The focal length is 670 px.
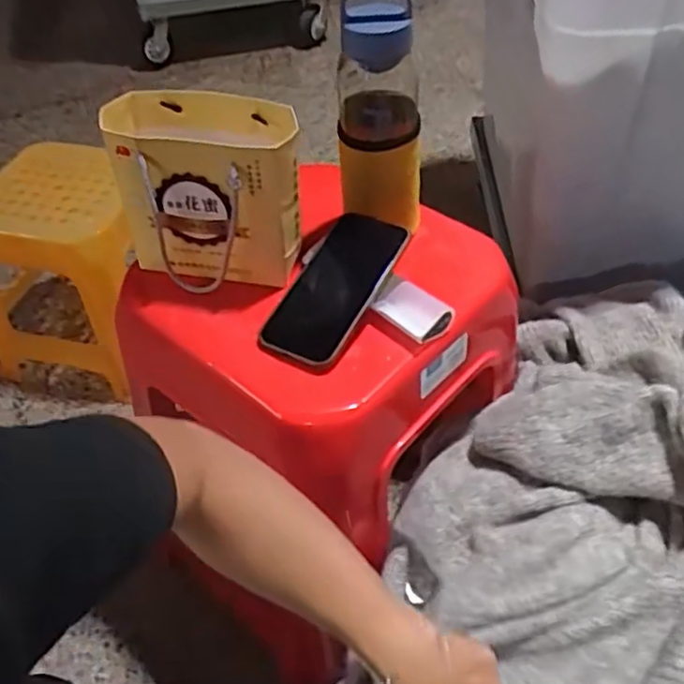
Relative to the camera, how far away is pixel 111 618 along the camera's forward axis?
0.886 metres

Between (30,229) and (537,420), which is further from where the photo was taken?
(30,229)

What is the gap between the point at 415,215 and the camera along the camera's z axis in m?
0.659

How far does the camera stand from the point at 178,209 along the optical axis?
0.574 metres

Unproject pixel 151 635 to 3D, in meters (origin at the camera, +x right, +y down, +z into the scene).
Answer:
(-0.249, 0.383, 0.875)

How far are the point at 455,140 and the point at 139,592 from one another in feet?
3.909

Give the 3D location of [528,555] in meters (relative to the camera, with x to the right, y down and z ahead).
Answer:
(0.154, 0.176, 0.554)

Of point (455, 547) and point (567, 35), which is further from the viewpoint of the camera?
point (567, 35)

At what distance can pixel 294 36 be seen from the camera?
1805 mm

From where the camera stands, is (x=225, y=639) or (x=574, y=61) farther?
(x=225, y=639)

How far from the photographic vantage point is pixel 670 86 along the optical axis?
739 mm

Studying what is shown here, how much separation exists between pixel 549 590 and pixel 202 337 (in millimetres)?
359

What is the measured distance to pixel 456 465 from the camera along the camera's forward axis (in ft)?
2.211

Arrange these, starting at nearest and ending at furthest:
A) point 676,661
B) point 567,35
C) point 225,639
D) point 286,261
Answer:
point 676,661 < point 286,261 < point 567,35 < point 225,639

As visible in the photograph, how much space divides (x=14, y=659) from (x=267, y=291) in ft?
1.372

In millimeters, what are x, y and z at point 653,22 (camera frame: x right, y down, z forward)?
(313, -320, 674)

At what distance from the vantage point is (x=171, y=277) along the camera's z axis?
0.634 meters

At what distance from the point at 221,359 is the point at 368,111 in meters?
0.247

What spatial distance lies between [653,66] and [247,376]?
0.544 meters

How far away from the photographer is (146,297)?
629mm

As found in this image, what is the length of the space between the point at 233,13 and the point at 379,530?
153.1 centimetres

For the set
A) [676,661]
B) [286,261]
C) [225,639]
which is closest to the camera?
[676,661]

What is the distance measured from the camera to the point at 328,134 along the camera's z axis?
1.642 meters
